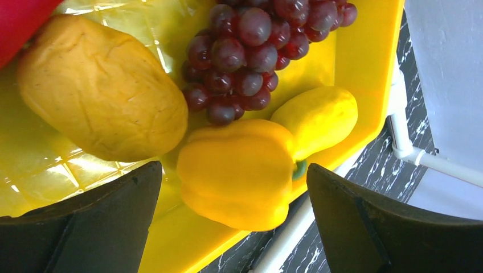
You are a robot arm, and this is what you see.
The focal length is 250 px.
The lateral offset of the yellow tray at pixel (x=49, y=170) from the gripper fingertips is 117 millimetres left.
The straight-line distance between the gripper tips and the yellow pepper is 5 millimetres.
